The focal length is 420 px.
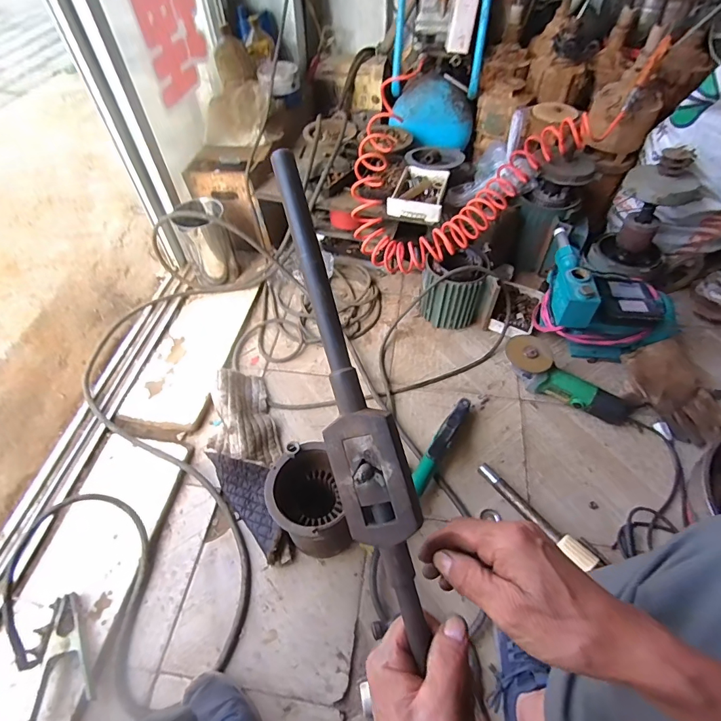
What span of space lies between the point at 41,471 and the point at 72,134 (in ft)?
4.54

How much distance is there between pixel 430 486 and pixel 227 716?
48.3 cm

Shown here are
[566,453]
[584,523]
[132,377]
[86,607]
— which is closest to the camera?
[86,607]

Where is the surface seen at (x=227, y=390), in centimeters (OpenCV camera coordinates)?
(-28.7, 6.6, 91.2)

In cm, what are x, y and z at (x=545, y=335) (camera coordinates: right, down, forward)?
(46.9, -6.2, 107.1)

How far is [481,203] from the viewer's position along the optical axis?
3.454 feet

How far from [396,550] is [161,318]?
1.01 meters

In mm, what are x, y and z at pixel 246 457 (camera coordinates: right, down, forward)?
(-229, 195, 851)

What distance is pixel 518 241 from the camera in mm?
1200

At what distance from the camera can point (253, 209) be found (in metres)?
1.15

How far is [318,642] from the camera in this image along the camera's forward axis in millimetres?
698

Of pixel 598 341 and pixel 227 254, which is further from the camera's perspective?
pixel 227 254

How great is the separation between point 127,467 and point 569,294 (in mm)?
980

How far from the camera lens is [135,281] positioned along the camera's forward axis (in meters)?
1.18

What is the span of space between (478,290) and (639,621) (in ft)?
2.72

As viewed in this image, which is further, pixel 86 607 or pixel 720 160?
pixel 720 160

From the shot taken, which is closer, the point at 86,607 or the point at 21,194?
the point at 86,607

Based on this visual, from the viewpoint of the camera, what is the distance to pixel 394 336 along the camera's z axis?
3.586ft

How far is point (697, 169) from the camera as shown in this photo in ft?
3.29

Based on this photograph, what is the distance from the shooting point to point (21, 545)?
0.77m

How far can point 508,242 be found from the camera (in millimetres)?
1166

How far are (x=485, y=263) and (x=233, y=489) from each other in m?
0.77

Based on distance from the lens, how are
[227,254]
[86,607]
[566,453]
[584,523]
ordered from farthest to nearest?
[227,254] → [566,453] → [584,523] → [86,607]
